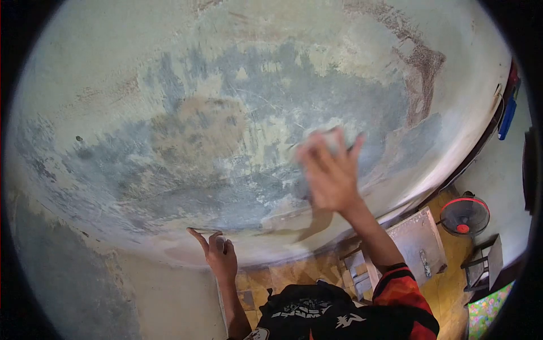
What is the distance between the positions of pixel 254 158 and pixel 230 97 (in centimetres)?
10.2

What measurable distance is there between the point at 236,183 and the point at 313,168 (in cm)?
12.6

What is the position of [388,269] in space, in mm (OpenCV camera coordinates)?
(297, 249, 314)

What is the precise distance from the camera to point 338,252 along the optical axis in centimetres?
137.2

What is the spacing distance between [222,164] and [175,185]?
0.092 m

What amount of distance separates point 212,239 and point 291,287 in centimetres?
98.2

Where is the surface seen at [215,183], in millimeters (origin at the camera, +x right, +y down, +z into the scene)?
(-90, 19, 269)

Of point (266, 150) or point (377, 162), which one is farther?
point (377, 162)

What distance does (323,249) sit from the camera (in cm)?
139.3

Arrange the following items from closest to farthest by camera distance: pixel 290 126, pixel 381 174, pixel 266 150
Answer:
pixel 290 126, pixel 266 150, pixel 381 174

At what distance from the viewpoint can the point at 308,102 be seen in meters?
0.181

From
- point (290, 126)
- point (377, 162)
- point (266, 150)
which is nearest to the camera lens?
point (290, 126)

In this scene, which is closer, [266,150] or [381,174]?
[266,150]

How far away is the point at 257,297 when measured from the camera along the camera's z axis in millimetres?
1238

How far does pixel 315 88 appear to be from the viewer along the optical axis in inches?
6.56

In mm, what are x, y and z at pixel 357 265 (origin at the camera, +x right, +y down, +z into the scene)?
(683, 755, 1119)

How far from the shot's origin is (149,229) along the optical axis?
385mm

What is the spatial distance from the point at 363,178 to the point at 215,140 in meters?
0.351

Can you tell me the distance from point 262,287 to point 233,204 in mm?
1337

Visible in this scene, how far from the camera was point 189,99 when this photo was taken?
0.145m

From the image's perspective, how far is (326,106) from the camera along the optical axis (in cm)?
19.0

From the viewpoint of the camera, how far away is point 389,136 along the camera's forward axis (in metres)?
0.265

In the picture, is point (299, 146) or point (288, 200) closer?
point (299, 146)
